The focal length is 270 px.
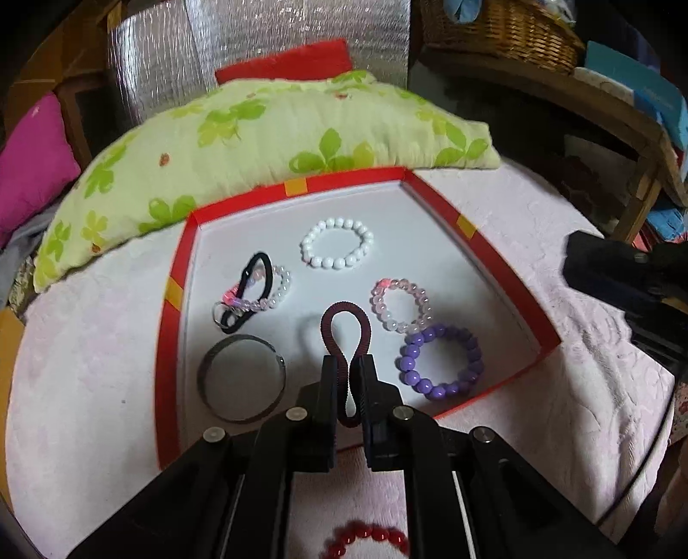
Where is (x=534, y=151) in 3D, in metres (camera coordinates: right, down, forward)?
(0.609, -0.461, 0.583)

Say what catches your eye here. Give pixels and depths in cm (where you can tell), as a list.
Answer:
- box (482, 245): 20.9 cm
- dark band (344, 327)

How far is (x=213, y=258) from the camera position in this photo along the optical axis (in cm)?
23.7

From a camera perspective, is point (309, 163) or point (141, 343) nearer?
point (141, 343)

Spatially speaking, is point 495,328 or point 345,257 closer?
point 495,328

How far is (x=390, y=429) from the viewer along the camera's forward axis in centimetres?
7.6

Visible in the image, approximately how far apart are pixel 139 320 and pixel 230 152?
0.739ft

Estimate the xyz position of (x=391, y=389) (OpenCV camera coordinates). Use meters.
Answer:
(0.018, 0.036, 0.095)

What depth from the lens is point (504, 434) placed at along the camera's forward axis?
12.8 centimetres

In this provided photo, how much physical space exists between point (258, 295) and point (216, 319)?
0.039m

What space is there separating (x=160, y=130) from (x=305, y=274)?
34.3 centimetres

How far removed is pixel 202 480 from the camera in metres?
0.048

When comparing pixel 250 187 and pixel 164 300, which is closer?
pixel 164 300

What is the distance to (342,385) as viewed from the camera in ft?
0.389

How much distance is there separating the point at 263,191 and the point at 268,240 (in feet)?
0.236

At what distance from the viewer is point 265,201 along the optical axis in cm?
28.1

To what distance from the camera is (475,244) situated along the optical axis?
0.217 metres

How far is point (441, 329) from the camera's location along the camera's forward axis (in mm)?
173
